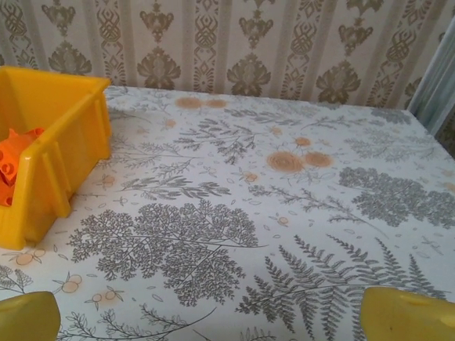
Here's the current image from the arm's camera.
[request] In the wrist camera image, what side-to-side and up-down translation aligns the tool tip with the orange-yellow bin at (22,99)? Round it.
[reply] 19 centimetres to the left, 2 centimetres up
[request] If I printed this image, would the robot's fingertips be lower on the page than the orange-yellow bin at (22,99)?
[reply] yes
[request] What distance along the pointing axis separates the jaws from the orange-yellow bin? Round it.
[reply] about 26 centimetres
